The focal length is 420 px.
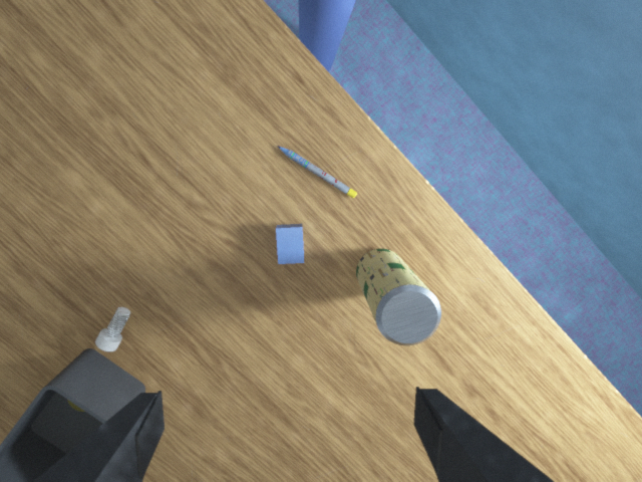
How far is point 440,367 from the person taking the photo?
19.75 inches

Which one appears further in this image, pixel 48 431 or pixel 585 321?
pixel 585 321

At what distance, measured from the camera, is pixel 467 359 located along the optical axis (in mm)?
501

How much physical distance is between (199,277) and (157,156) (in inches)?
5.50

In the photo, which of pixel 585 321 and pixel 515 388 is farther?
pixel 585 321

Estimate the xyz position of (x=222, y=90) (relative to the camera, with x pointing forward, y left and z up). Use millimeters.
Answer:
(424, 102, 154)

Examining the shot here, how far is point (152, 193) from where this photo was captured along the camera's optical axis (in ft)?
1.452

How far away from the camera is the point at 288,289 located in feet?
1.552

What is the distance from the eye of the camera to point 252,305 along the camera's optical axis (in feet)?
1.559

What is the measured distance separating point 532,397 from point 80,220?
55.9cm

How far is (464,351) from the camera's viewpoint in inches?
19.64

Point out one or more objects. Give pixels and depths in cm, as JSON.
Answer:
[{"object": "bin", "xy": [59, 420], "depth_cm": 49.2}, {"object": "pen", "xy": [318, 172], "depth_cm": 43.9}, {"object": "bolt", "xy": [113, 331], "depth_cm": 45.5}, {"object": "block", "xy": [290, 243], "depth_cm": 44.0}, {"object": "can", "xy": [397, 298], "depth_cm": 33.8}]

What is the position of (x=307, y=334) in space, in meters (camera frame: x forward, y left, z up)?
(0.486, 0.017, -0.109)

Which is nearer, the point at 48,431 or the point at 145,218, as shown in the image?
the point at 145,218

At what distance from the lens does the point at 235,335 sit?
0.482m

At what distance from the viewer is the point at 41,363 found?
478 millimetres

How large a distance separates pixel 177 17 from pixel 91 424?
0.475m

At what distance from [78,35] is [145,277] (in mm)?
258
